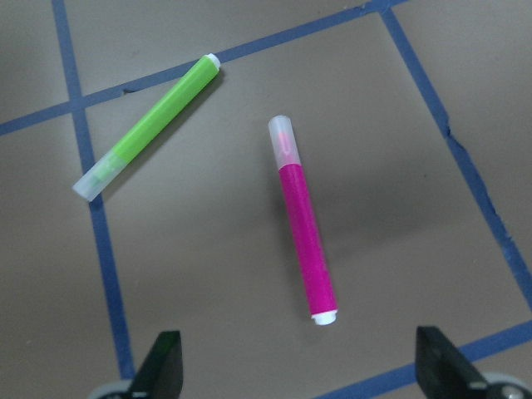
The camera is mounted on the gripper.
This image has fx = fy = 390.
How far forward must the end effector still travel before its fingertips draw even with the purple pen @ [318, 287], in m?
0.065
Need the left-right offset of the purple pen wrt the fingertips. (in m) Count right as positive.
0.018
